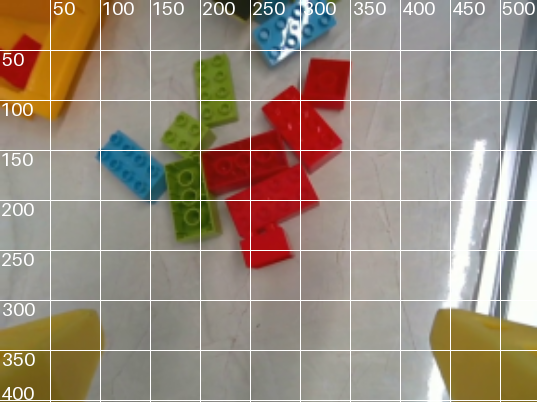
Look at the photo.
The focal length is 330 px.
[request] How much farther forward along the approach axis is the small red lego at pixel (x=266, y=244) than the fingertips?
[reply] 0.121 meters
